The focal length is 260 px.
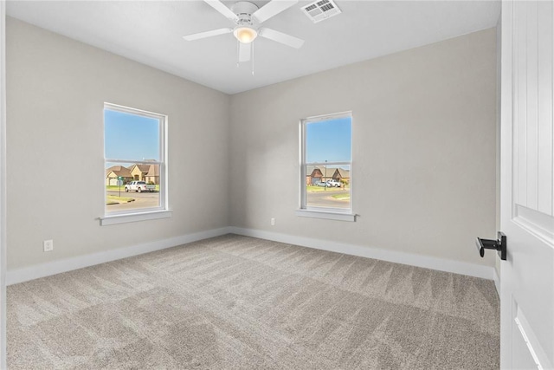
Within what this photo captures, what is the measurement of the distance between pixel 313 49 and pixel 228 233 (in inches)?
141

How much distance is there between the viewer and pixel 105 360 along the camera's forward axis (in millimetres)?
1617

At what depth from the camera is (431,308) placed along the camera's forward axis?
7.48 feet

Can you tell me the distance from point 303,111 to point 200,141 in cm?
191

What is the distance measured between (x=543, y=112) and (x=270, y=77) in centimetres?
429

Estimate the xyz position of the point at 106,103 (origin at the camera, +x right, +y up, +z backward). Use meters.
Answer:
(-2.27, 1.08, -3.49)

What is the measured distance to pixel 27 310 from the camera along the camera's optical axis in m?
2.21

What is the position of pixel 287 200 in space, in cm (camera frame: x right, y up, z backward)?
(19, -27, -456)

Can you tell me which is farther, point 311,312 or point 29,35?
point 29,35

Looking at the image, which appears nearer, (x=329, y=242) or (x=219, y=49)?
(x=219, y=49)

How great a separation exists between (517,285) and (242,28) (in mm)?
2700

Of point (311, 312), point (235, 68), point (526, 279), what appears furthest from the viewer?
point (235, 68)

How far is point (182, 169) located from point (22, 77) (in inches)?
85.6

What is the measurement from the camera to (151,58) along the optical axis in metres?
3.69

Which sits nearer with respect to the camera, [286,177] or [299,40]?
[299,40]

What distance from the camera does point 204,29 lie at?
2951mm

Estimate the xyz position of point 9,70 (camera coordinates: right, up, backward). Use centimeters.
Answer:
(-276, 118, -271)

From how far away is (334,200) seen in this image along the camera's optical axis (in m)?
4.20

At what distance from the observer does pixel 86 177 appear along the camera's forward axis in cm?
333

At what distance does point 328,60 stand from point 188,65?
2061 mm

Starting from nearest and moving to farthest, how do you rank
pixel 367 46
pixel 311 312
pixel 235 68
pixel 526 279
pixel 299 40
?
pixel 526 279
pixel 311 312
pixel 299 40
pixel 367 46
pixel 235 68

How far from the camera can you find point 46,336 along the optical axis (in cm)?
186

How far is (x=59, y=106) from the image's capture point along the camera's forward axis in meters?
3.07
